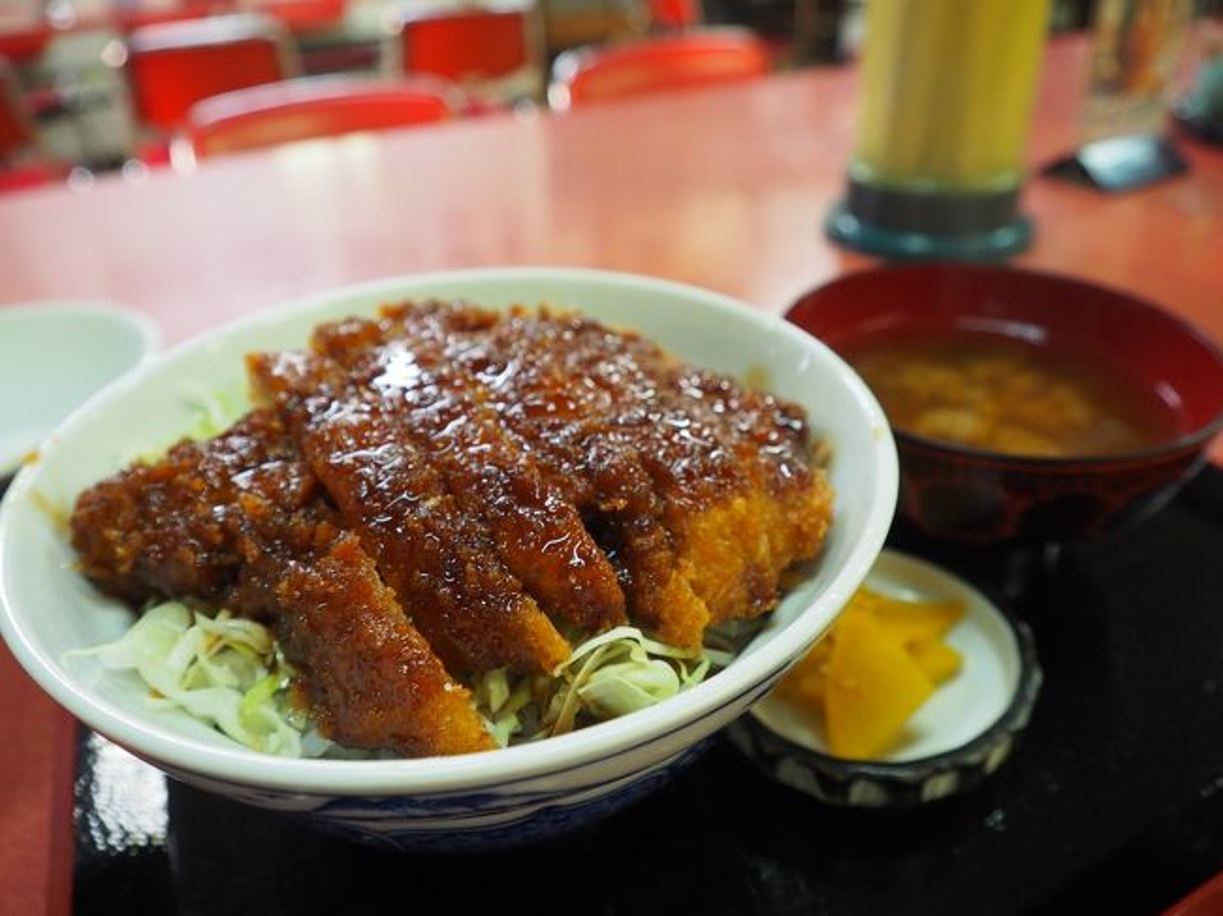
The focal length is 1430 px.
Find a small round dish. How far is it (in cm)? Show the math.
Location: (934, 730)
Edges: (783, 783), (1032, 640)
Apparent size = sqrt((1032 - 783)^2 + (783 - 640)^2) = 287 px
Physical size: about 5.9 cm
Depth = focal length * physical size / apparent size = 1430 * 5.9 / 287 = 29.4 cm
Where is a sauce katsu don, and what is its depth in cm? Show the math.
Location: (467, 510)
Edges: (78, 550), (823, 476)
Apparent size = sqrt((823 - 78)^2 + (550 - 476)^2) = 749 px
Physical size: about 14.2 cm
Depth = focal length * physical size / apparent size = 1430 * 14.2 / 749 = 27.1 cm
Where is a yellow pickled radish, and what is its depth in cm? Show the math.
Location: (870, 689)
Edges: (864, 758), (873, 619)
Apparent size = sqrt((873 - 864)^2 + (758 - 619)^2) = 139 px
Physical size: about 2.9 cm
Depth = focal length * physical size / apparent size = 1430 * 2.9 / 139 = 29.8 cm
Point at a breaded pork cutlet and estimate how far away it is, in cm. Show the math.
Location: (648, 458)
Edges: (422, 303), (787, 567)
Apparent size = sqrt((787 - 422)^2 + (567 - 303)^2) = 450 px
Physical size: about 8.7 cm
Depth = focal length * physical size / apparent size = 1430 * 8.7 / 450 = 27.6 cm
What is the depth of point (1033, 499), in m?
0.31
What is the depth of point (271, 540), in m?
0.27
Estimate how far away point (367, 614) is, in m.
0.25
